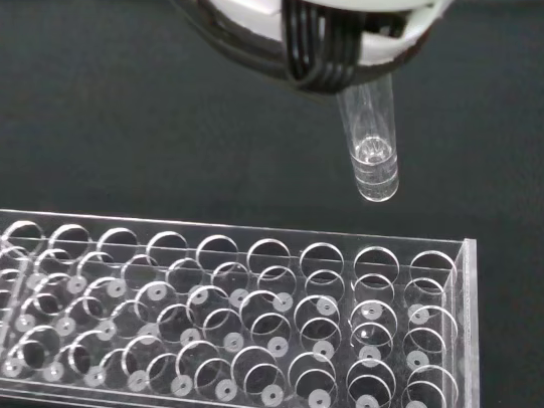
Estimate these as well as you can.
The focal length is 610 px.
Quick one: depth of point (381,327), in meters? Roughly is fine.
Close to 0.33 m.
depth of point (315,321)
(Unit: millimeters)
Approximately 331 mm.
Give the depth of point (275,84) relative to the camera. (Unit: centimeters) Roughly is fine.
Somewhere near 41 cm.
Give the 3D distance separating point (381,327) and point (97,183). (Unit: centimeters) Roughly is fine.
The distance is about 20 cm.
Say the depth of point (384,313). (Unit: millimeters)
Looks like 328 mm.
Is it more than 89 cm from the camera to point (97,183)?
No.
